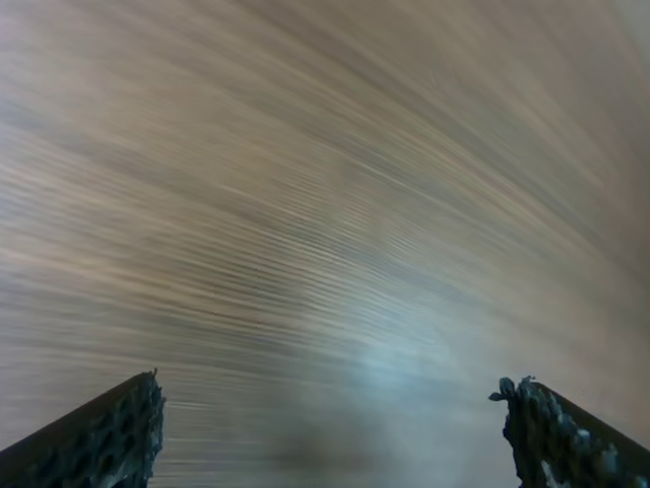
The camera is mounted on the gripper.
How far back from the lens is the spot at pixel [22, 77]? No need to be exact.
Approx. 16 centimeters

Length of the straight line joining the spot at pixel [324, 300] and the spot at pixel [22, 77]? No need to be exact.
Approx. 15 centimeters

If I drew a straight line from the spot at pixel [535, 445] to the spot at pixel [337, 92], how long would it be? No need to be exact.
Approx. 19 centimeters

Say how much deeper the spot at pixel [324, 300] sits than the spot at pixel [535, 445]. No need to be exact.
Approx. 14 centimeters

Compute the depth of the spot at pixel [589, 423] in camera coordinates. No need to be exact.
Approx. 7 centimeters

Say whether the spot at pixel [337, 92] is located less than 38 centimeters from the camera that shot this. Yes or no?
Yes

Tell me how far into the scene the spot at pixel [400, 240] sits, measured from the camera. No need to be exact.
Approx. 26 centimeters

